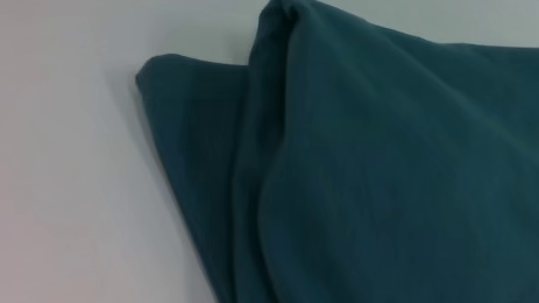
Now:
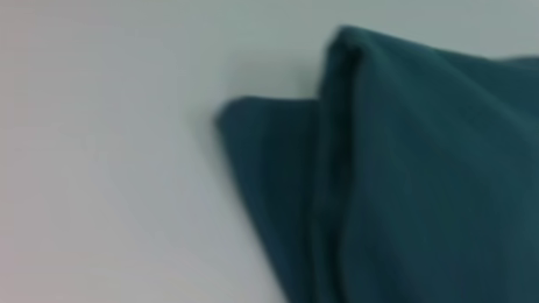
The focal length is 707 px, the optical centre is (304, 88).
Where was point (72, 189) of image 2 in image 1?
out of view
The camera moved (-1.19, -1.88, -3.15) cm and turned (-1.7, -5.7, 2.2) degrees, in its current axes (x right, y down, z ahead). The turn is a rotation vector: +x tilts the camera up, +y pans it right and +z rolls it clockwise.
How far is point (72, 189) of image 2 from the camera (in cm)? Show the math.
In image 1: out of view, so can't triangulate
Depth by eye: about 28.0 cm
